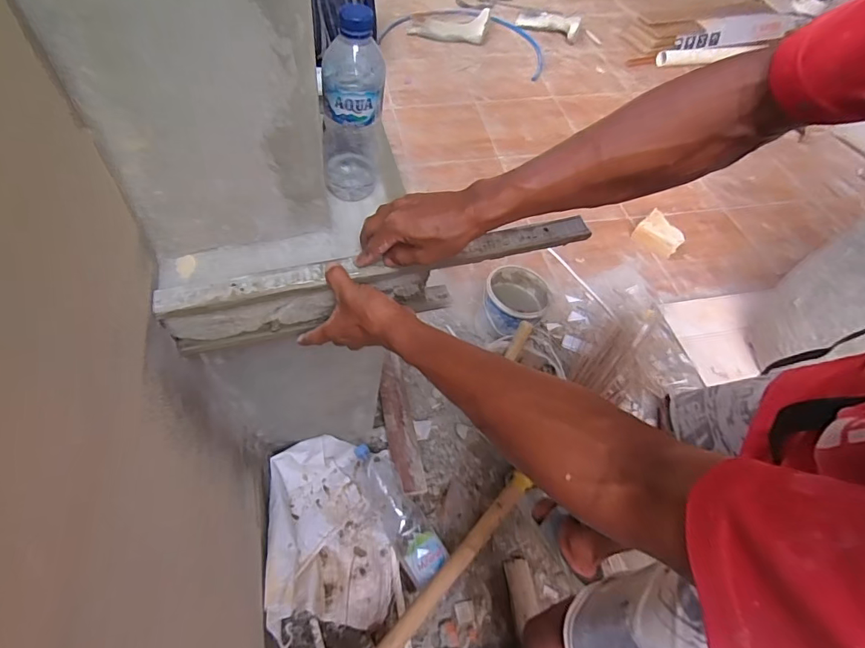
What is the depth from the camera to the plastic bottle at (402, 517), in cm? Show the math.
Edges: (359, 446), (427, 582)
True size across the line of sight: about 33.1 cm
Size in pixels = sqrt((427 - 359)^2 + (582 - 446)^2) = 152 px
Focal length: about 450 px
Distance = focal length * true size / size in pixels = 450 * 33.1 / 152 = 98.0 cm
